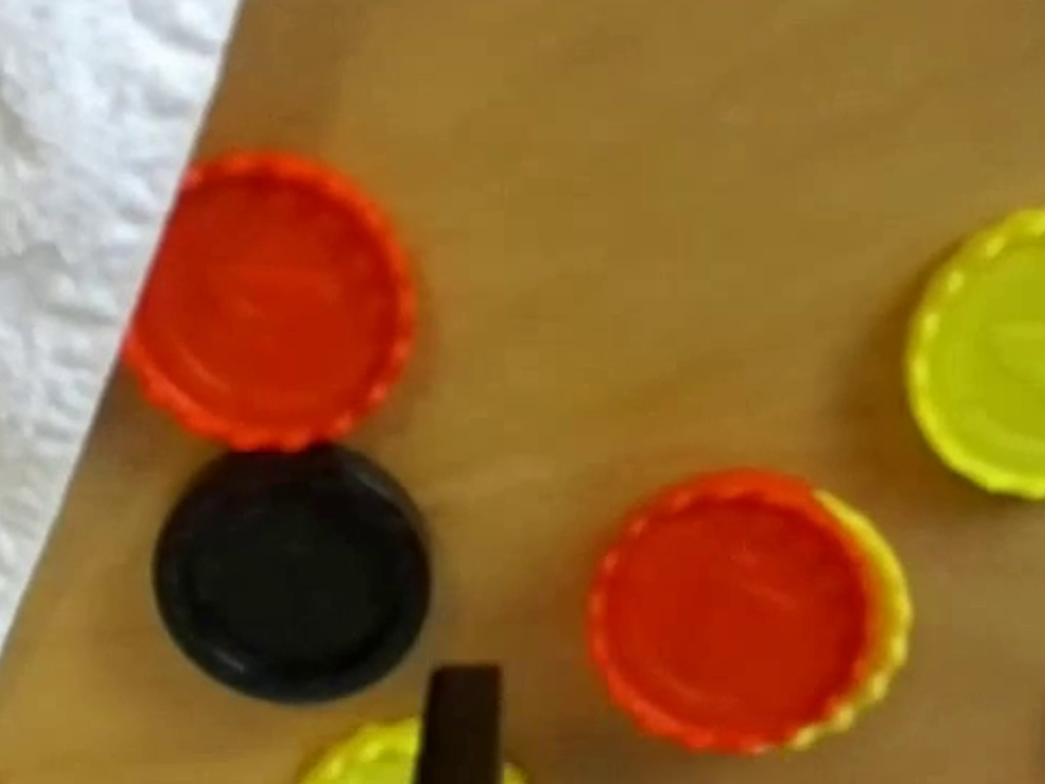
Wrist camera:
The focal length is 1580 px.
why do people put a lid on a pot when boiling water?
a lid traps the heat so the water boils faster.
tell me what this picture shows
it's a close-up, slightly blurry view of some colorful round discs on a brown surface.
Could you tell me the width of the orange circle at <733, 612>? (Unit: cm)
3.3
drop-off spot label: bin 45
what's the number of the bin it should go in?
it should go in bin 45.
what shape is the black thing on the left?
it's round, like a disc.
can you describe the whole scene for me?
several round discs in red, yellow and black are spread out on a brown surface, and one red disc sits on top of a yellow one. a bumpy white area shows at the upper left, and a dark gripper finger pokes in from the bottom.
